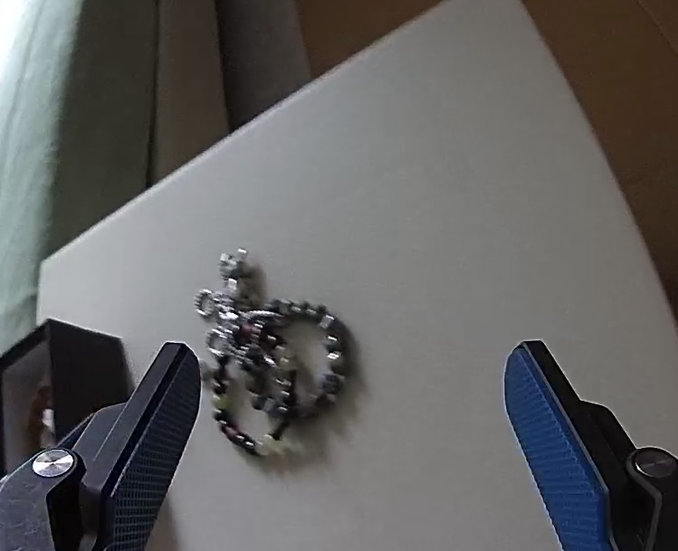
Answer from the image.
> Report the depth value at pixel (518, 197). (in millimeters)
221 mm.
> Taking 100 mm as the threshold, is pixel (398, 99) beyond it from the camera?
Yep.
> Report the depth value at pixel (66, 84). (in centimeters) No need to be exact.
60 cm.
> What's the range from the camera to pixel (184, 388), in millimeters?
108 mm.
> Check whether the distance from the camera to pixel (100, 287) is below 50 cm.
Yep.
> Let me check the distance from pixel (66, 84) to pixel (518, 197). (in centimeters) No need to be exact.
59 cm.
